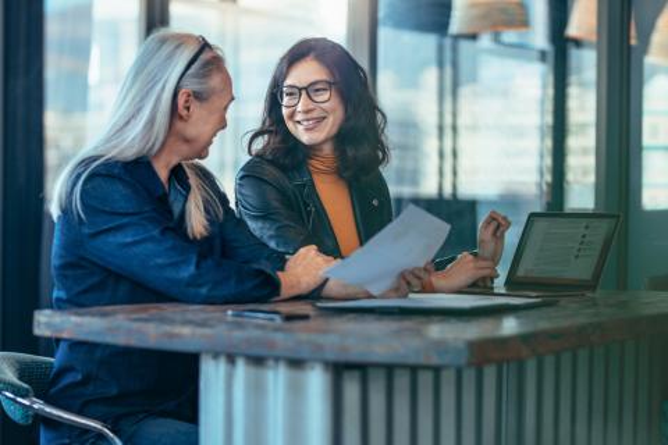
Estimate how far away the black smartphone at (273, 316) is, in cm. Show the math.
Opposite edges: (226, 313), (310, 317)
Actual span parallel to the image plane ~ 14.3 cm
Apparent span = sqrt((310 - 226)**2 + (317 - 313)**2) = 84 px
Focal length ~ 1170 px
Depth = focal length * actual span / apparent span = 1170 * 14.3 / 84 = 199.2 cm
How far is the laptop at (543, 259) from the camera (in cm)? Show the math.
Opposite edges: (466, 290), (619, 216)
Actual span parallel to the image plane ~ 41.1 cm
Apparent span = sqrt((619 - 466)**2 + (290 - 216)**2) = 170 px
Depth = focal length * actual span / apparent span = 1170 * 41.1 / 170 = 282.9 cm
